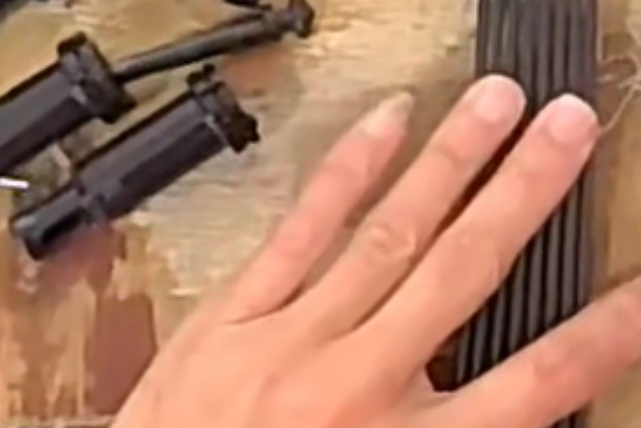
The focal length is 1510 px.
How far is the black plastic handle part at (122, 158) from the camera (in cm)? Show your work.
Endpoints: (12, 230), (240, 103)
Real size ≈ 6.8 cm
Size in pixels = √((240 - 12)² + (230 - 103)²) = 261 px
Distance = focal length · real size / size in pixels = 1510 · 6.8 / 261 = 39.3 cm
